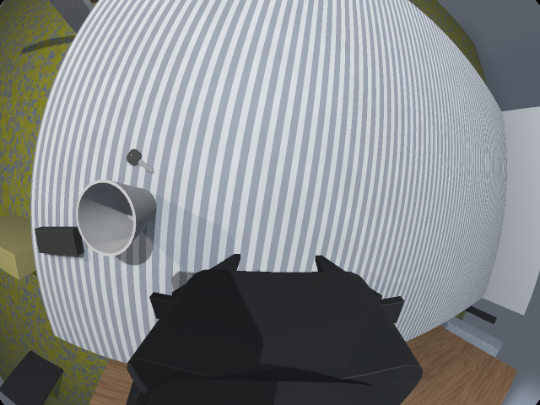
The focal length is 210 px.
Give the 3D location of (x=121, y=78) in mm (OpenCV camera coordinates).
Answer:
(-240, -201, 235)

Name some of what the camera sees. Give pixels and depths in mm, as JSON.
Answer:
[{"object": "block", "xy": [59, 240], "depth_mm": 210}, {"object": "cup", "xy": [113, 215], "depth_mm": 222}, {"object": "key", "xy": [137, 159], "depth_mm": 256}]

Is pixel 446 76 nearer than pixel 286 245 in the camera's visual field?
No

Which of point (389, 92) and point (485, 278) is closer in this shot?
point (389, 92)

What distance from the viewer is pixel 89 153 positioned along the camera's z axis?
23.5cm

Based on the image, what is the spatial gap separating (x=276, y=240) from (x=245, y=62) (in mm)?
293

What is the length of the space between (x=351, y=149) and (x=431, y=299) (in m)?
0.559

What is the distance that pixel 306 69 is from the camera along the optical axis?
308 millimetres

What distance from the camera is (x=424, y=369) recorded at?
23.01 inches

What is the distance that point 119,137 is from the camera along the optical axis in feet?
0.811

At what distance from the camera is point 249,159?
30.0cm

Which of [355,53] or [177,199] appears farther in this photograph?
[355,53]

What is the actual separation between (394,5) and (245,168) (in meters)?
0.712

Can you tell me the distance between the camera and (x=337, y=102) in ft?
1.073

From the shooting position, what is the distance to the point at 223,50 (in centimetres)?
27.1

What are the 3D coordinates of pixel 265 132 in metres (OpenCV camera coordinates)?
(-0.007, -0.106, 0.302)

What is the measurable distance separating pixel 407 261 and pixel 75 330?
2.517 feet

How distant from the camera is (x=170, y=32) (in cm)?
24.3
